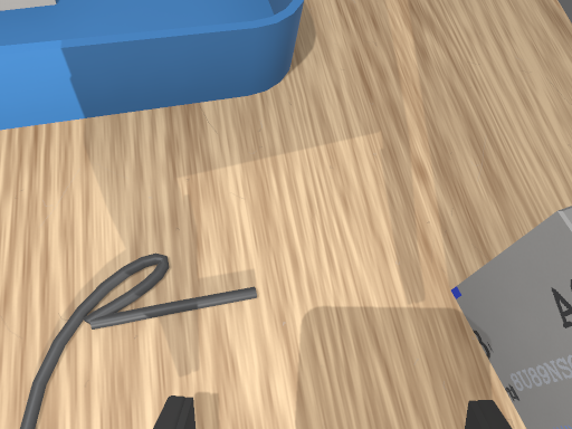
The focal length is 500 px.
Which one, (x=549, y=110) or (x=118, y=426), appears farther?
(x=549, y=110)

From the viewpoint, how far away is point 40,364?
17.0 centimetres

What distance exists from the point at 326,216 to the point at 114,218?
0.088m

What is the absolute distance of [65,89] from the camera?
7.90 inches

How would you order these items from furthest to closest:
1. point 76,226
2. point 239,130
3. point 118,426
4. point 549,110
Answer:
1. point 549,110
2. point 239,130
3. point 76,226
4. point 118,426

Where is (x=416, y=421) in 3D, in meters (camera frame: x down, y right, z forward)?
(0.075, 0.047, 0.179)

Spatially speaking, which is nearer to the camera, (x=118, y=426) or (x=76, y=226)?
(x=118, y=426)

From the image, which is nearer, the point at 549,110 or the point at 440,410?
the point at 440,410

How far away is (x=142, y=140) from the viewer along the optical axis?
0.714ft

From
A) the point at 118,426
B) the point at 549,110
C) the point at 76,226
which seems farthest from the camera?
the point at 549,110

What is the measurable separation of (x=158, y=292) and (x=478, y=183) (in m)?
0.152

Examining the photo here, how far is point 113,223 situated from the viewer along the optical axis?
198 millimetres

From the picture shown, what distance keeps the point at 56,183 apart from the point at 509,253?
0.174 m

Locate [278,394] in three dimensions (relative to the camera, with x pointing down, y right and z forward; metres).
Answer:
(0.064, -0.003, 0.177)

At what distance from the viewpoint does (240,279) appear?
0.638 ft

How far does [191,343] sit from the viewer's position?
18.1cm

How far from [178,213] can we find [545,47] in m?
0.230

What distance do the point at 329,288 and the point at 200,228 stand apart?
0.189 ft

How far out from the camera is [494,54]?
27.5 centimetres

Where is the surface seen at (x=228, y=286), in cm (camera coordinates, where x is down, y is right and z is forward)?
(2.8, -2.2, 19.3)

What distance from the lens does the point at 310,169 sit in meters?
0.223

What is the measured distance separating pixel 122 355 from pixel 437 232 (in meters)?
0.138

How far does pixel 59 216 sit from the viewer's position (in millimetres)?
196
